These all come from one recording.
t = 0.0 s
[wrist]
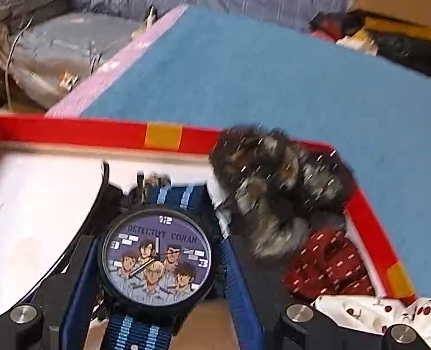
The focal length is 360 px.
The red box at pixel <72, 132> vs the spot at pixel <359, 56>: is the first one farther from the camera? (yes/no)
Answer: No
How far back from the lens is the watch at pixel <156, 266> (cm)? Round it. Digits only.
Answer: 11
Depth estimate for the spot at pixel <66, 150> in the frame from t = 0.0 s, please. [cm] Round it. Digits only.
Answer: 24
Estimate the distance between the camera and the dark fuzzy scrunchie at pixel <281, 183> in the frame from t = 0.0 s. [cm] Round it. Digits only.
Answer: 20
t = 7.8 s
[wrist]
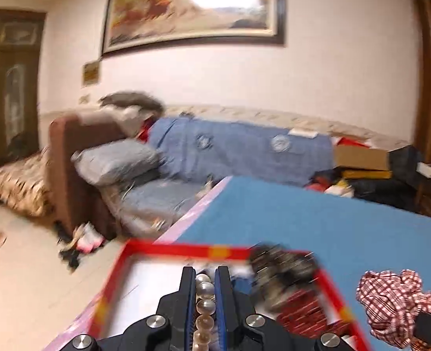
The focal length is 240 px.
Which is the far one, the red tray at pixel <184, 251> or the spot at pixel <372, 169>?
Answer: spot at pixel <372, 169>
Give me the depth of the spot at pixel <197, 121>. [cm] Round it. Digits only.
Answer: 197
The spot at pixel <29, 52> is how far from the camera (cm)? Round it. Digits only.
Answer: 244
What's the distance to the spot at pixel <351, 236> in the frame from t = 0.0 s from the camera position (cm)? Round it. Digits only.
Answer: 24
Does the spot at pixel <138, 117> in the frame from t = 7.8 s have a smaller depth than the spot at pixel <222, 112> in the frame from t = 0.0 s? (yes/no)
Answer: No
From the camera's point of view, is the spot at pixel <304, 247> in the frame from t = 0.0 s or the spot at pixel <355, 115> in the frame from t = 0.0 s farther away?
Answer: spot at pixel <355, 115> in the frame from t = 0.0 s
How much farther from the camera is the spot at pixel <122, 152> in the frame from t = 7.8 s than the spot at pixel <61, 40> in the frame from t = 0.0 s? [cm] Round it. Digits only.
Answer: 42
